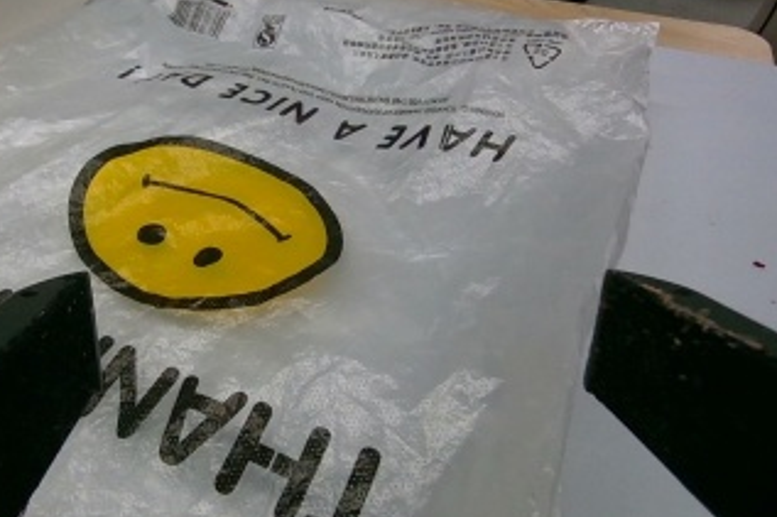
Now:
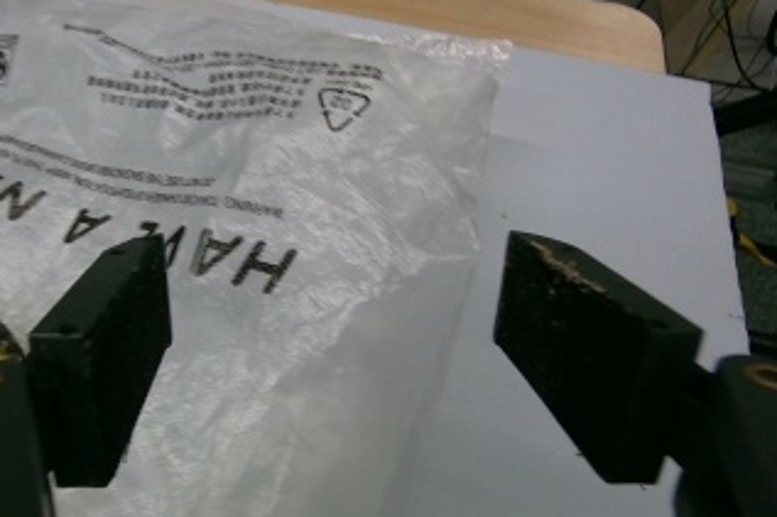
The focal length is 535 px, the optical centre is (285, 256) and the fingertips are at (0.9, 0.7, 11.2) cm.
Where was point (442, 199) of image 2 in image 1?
[617, 105]
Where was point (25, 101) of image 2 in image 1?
[293, 56]
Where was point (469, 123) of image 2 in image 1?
[632, 69]
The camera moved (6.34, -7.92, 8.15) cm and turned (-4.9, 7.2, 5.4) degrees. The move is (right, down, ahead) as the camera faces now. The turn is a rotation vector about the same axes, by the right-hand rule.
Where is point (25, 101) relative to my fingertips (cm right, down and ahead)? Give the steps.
Same point in image 1: (293, 56)
Lens distortion: small
Corrected for the turn = (293, 56) rotated by (4.9, -7.2, -5.4) degrees = (203, 3)
Shift in x = 203 - 25 = 178 px
Pixels from centre = 203 - 285 = -82 px
Depth = (focal length * move right - pixels from centre * move ahead) / shift = (535 * 6.34 - (-82) * 8.15) / 178 = (3391.9 - (-668.3)) / 178 = 4060.2 / 178 = 22.8 cm
Right of the camera ≈ -11.2 cm
Down from the camera ≈ -6.7 cm
Offset = (right, down, depth) - fingertips = (-11.2, -6.7, 22.8) - (0.9, 0.7, 11.2) = (-12.1, -7.4, 11.6) cm
Between the fingers? no
